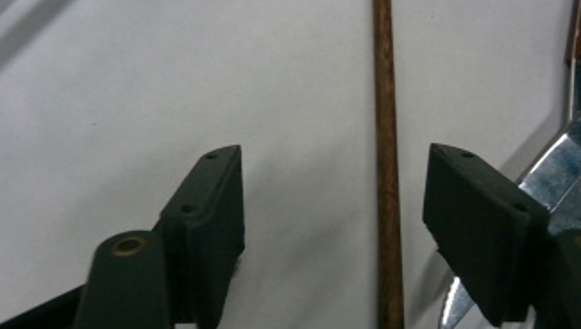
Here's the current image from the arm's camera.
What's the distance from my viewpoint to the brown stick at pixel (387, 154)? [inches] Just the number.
5.0
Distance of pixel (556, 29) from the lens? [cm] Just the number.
13.9
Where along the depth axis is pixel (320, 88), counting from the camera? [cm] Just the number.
12.9
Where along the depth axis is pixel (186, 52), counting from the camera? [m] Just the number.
0.126
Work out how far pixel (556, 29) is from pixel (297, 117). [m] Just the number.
0.104
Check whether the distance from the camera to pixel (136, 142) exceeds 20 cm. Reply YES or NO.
NO.
